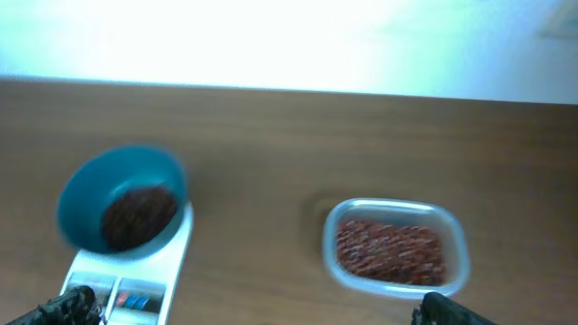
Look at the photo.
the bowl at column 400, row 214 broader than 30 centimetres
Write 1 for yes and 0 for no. 0
